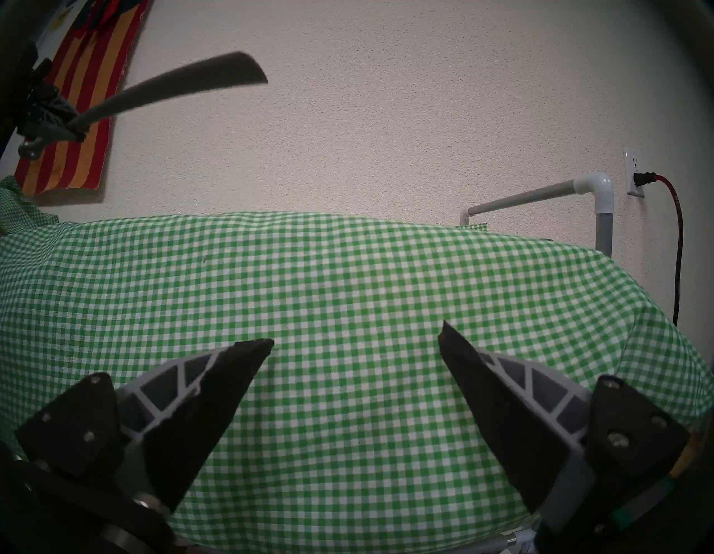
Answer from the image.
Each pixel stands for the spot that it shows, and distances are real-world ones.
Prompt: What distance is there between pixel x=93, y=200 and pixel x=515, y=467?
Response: 72.1 cm

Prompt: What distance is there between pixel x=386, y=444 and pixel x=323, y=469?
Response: 2.9 cm

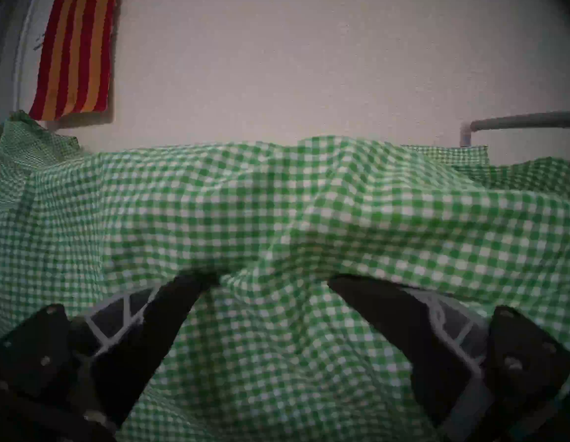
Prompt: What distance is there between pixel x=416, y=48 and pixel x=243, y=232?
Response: 36.4 cm

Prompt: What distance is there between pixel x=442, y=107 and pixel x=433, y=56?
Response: 7.2 cm

